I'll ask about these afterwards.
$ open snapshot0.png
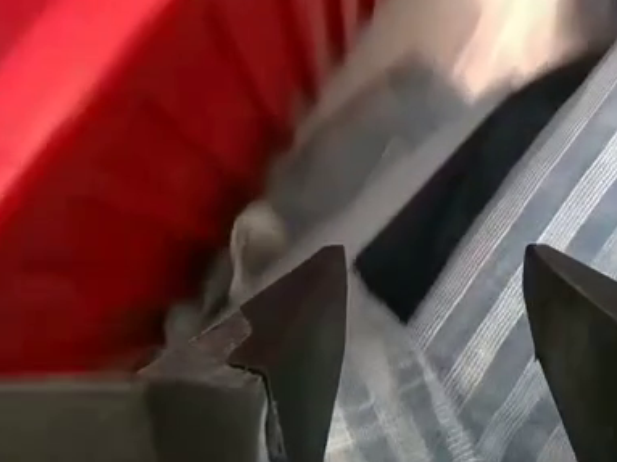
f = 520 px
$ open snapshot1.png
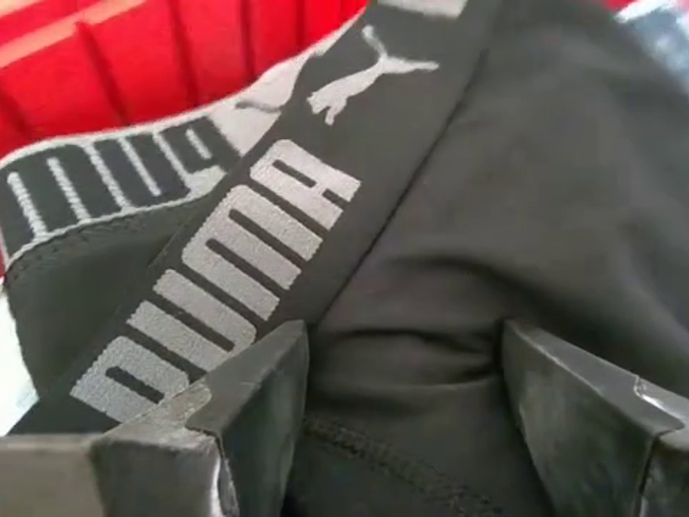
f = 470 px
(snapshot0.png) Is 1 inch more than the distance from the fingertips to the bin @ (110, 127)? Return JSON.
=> {"answer": false}
